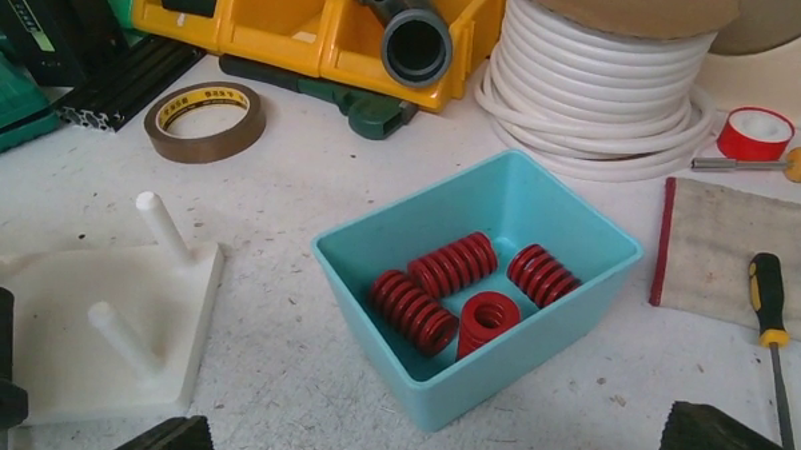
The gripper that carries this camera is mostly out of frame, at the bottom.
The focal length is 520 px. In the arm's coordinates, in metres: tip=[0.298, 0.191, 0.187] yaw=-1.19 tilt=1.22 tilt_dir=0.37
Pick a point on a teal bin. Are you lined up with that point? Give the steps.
Teal bin: at (505, 198)
Spot straight below the gripper: below the picture
Gap right in the picture ≈ 0.050 m
Gap up in the picture ≈ 0.224 m
Picture right, in the arm's axes = (cos(yaw), sin(yaw)) = (cos(-1.19), sin(-1.19)) = (0.372, -0.928)
Picture up, in the arm's axes = (-sin(yaw), cos(yaw)) = (0.928, 0.372)
Move = gap right × picture right + gap up × picture up = 0.050 × (0.372, -0.928) + 0.224 × (0.928, 0.372) = (0.226, 0.037) m
New position = tip + move = (0.298, 0.191) + (0.226, 0.037) = (0.524, 0.228) m
Distance to move = √(0.226² + 0.037²) = 0.229 m
Lined up (within 0.02 m)? 0.229 ≥ 0.02, so no
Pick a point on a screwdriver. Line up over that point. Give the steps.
Screwdriver: at (766, 278)
Spot straight below the gripper: below the picture
Gap right in the picture ≈ 0.202 m
Gap up in the picture ≈ 0.162 m
Picture right, in the arm's axes = (cos(yaw), sin(yaw)) = (cos(-1.19), sin(-1.19)) = (0.372, -0.928)
Picture up, in the arm's axes = (-sin(yaw), cos(yaw)) = (0.928, 0.372)
Move = gap right × picture right + gap up × picture up = 0.202 × (0.372, -0.928) + 0.162 × (0.928, 0.372) = (0.225, -0.127) m
New position = tip + move = (0.298, 0.191) + (0.225, -0.127) = (0.523, 0.064) m
Distance to move = √(0.225² + (-0.127)²) = 0.258 m
Lined up before moving (within 0.02 m)? 0.258 ≥ 0.02, so no
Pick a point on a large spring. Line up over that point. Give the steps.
Large spring: at (414, 313)
Spot straight below the gripper: below the picture
Gap right in the picture ≈ -0.008 m
Gap up in the picture ≈ 0.136 m
Picture right, in the arm's axes = (cos(yaw), sin(yaw)) = (cos(-1.19), sin(-1.19)) = (0.372, -0.928)
Picture up, in the arm's axes = (-sin(yaw), cos(yaw)) = (0.928, 0.372)
Move = gap right × picture right + gap up × picture up = -0.008 × (0.372, -0.928) + 0.136 × (0.928, 0.372) = (0.123, 0.058) m
New position = tip + move = (0.298, 0.191) + (0.123, 0.058) = (0.421, 0.249) m
Distance to move = √(0.123² + 0.058²) = 0.136 m
Lined up before moving (within 0.02 m)? 0.136 ≥ 0.02, so no
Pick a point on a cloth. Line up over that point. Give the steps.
Cloth: at (716, 226)
Spot straight below the gripper: below the picture
Gap right in the picture ≈ 0.200 m
Gap up in the picture ≈ 0.222 m
Picture right, in the arm's axes = (cos(yaw), sin(yaw)) = (cos(-1.19), sin(-1.19)) = (0.372, -0.928)
Picture up, in the arm's axes = (-sin(yaw), cos(yaw)) = (0.928, 0.372)
Move = gap right × picture right + gap up × picture up = 0.200 × (0.372, -0.928) + 0.222 × (0.928, 0.372) = (0.280, -0.103) m
New position = tip + move = (0.298, 0.191) + (0.280, -0.103) = (0.578, 0.088) m
Distance to move = √(0.280² + (-0.103)²) = 0.298 m
Lined up before moving (within 0.02 m)? 0.298 ≥ 0.02, so no
